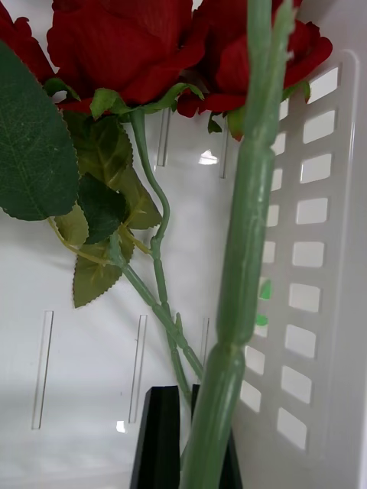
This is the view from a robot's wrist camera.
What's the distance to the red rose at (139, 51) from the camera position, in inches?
4.9 in
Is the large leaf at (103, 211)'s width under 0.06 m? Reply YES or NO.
YES
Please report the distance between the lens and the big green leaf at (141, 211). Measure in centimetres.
16.0 cm
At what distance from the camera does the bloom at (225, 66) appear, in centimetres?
14.9 cm
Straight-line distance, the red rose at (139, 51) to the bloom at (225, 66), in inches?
1.9 in
